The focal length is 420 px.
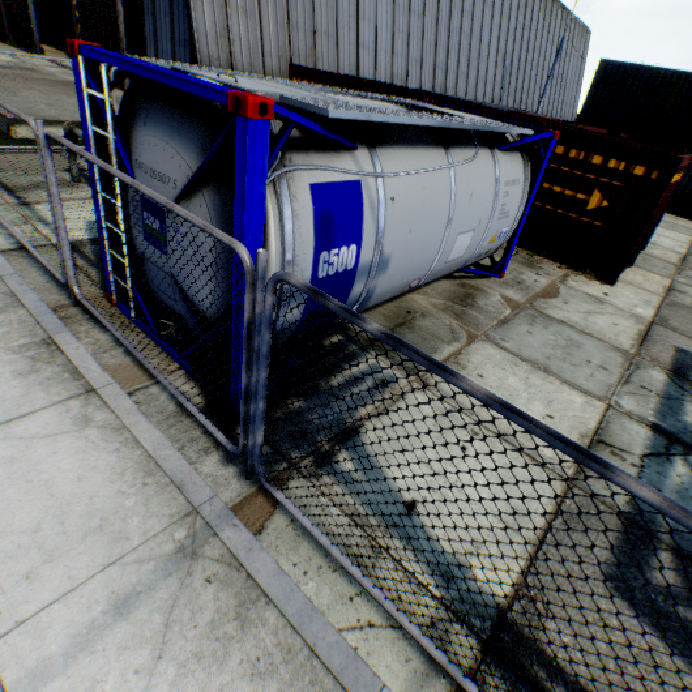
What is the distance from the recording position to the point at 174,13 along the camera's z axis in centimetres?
1508

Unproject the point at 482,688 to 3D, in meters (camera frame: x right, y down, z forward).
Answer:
(0.92, 2.27, 2.87)

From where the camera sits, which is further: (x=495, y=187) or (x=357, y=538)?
(x=495, y=187)

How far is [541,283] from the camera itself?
9048 millimetres

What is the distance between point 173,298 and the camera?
468 centimetres

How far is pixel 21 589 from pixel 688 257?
1770cm

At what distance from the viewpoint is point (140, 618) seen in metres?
2.97

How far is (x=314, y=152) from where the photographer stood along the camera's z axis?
3854 mm

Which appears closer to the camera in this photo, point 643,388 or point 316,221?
point 316,221

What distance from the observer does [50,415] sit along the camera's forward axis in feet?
13.8

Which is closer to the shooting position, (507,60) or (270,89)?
(270,89)

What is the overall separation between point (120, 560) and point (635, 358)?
25.2 feet

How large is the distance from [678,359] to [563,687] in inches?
254

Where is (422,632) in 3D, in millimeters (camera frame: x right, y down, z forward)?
(526, 1910, 2900)

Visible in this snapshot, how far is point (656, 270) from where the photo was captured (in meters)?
11.3

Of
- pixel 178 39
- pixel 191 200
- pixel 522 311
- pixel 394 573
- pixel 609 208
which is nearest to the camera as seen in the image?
pixel 394 573

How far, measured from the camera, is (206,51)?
14708 millimetres

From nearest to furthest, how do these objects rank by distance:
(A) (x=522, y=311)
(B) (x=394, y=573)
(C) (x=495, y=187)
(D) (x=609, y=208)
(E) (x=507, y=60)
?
(B) (x=394, y=573), (C) (x=495, y=187), (A) (x=522, y=311), (D) (x=609, y=208), (E) (x=507, y=60)

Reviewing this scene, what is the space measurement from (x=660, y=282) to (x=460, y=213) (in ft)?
26.5

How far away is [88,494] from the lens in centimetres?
362

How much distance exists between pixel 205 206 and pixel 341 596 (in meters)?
3.37

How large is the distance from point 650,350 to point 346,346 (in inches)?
223

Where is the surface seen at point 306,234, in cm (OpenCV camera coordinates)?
(-36, -106, 391)
